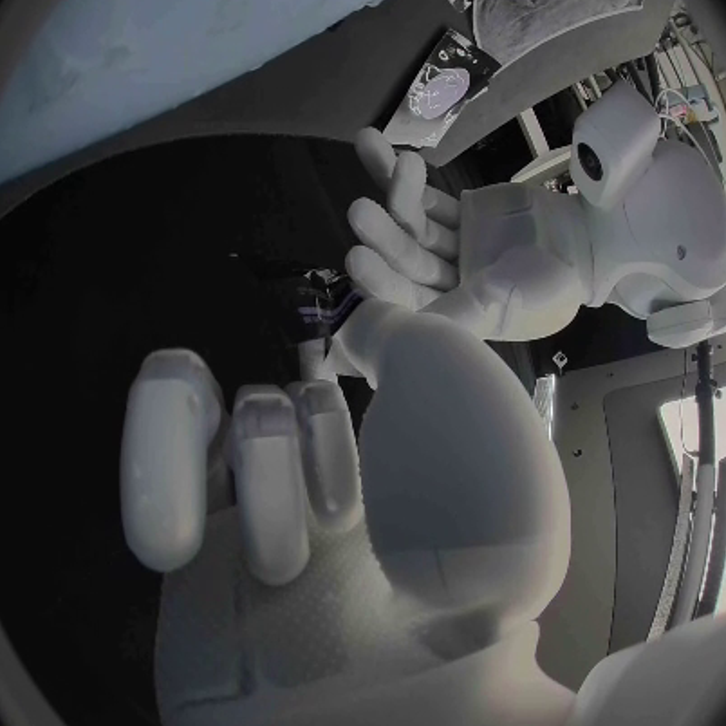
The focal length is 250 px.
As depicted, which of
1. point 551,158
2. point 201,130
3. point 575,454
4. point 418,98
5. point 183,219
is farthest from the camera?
point 575,454

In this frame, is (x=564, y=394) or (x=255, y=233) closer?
(x=255, y=233)

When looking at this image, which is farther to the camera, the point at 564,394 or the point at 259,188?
the point at 564,394

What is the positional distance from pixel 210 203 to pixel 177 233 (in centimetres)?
9.6

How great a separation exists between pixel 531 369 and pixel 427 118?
110.64 inches

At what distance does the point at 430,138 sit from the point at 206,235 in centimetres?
48.2

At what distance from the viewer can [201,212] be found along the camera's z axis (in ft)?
1.438

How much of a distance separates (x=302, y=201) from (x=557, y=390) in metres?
2.784

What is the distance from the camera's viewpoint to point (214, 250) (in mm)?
458

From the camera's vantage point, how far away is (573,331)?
6.721 feet

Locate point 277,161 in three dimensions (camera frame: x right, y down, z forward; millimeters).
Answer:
(-227, -426, 537)

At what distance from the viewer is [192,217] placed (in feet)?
1.397

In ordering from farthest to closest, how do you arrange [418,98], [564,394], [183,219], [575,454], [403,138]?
[564,394], [575,454], [183,219], [403,138], [418,98]

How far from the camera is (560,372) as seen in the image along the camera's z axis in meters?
2.236

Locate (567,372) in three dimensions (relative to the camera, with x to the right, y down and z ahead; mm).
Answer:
(2342, 92, 2196)

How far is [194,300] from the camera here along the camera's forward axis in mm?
424

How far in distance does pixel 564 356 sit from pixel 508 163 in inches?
70.54

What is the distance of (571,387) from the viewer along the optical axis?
1996 mm

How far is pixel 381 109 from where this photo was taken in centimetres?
26.9

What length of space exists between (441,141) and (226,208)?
49.5 centimetres

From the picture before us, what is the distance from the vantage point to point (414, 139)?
33.2 centimetres

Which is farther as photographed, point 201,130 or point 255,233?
point 255,233

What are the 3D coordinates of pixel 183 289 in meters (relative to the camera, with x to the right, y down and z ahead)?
(-0.368, -0.120, 0.411)
